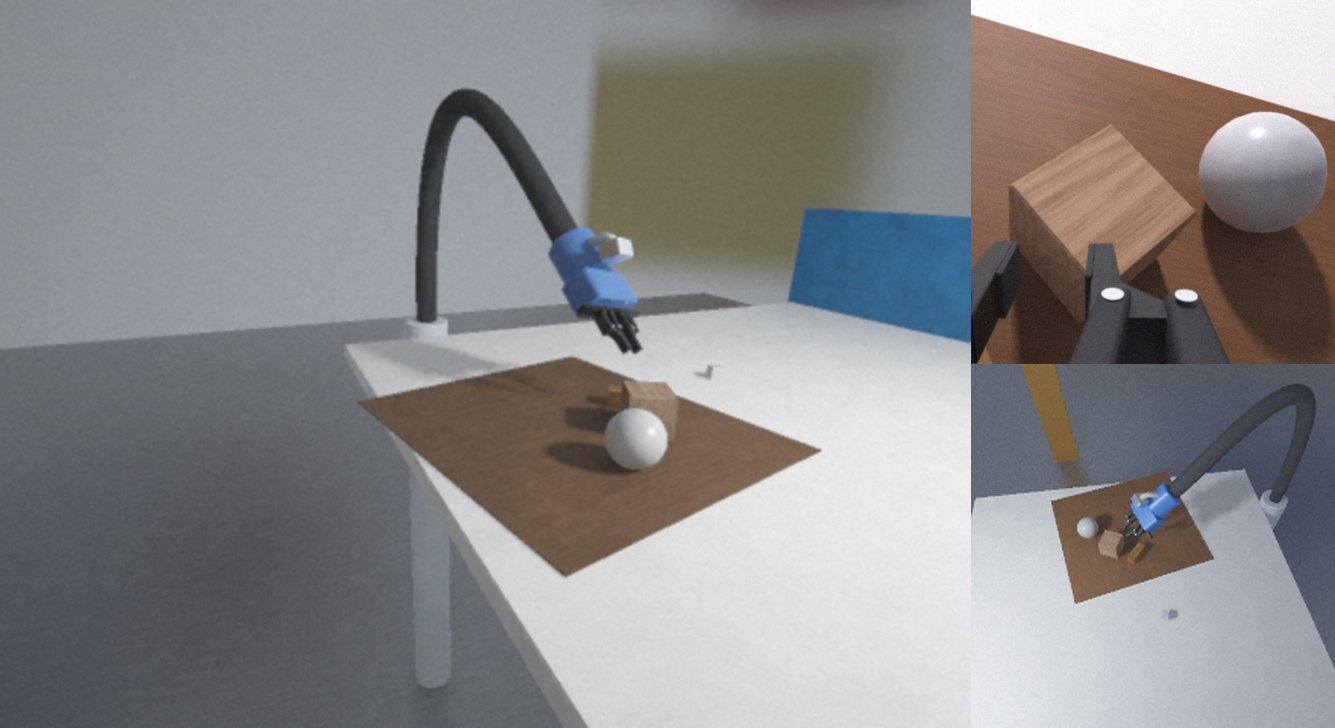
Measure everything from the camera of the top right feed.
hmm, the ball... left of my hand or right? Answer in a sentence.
With the gripper as reference, the ball sits to the right.
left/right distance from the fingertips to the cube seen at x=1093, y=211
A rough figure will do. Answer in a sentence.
Centering the tool tip on the cube seen at x=1093, y=211 calls for a sideways translation of 9 millimetres right.
